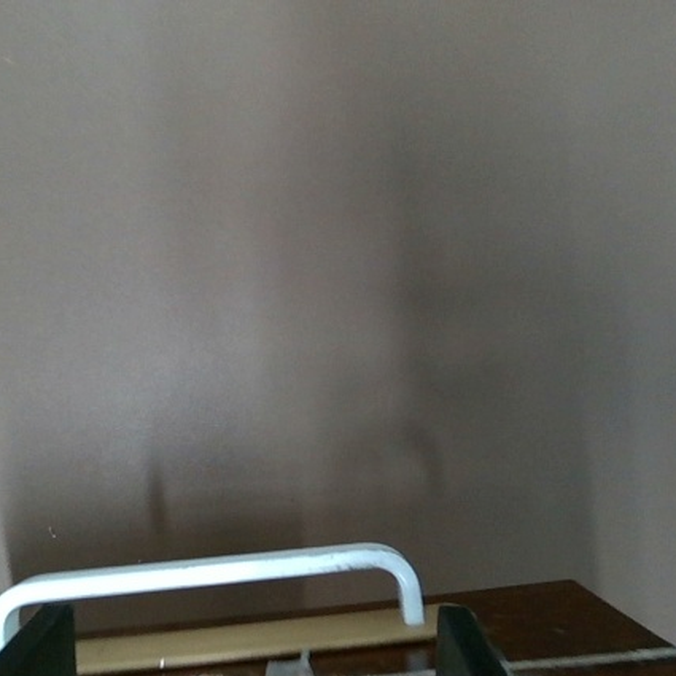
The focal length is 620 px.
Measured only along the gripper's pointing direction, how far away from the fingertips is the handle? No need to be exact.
3 in.
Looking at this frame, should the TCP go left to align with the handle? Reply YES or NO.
NO.
